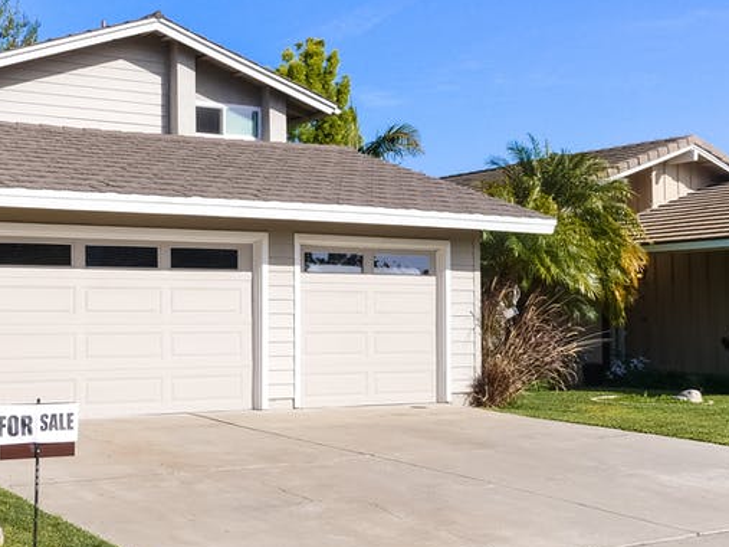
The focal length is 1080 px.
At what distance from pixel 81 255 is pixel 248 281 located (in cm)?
249

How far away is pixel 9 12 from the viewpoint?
40.2m

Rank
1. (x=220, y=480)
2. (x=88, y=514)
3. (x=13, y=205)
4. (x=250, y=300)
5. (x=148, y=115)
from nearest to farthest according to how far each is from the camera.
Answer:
(x=88, y=514)
(x=220, y=480)
(x=13, y=205)
(x=250, y=300)
(x=148, y=115)

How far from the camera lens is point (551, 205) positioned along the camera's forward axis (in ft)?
64.2

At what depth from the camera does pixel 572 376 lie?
1998cm

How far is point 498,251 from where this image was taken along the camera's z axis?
1829cm

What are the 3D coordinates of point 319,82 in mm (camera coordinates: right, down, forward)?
(-1312, -5474, 31379)

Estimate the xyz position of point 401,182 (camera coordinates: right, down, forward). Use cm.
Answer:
(54, -141, 1706)

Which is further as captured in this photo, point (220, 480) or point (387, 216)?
point (387, 216)

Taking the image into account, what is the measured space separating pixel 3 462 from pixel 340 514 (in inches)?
139

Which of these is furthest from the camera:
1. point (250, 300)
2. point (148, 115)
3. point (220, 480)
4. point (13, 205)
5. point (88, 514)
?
point (148, 115)

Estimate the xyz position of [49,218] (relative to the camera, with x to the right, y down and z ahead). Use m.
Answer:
(-3.84, -0.68, 12.86)

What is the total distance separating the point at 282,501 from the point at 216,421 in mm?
4910

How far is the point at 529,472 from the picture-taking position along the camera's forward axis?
1068cm

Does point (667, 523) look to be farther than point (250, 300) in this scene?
No

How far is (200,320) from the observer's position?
14.3m

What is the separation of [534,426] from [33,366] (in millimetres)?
6395

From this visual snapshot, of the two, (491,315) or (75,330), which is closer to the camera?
(75,330)

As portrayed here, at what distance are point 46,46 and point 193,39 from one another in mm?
2475

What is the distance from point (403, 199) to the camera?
15857 millimetres

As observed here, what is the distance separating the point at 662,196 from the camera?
83.8 feet

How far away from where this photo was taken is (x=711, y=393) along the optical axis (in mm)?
20674

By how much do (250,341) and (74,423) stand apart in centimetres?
850
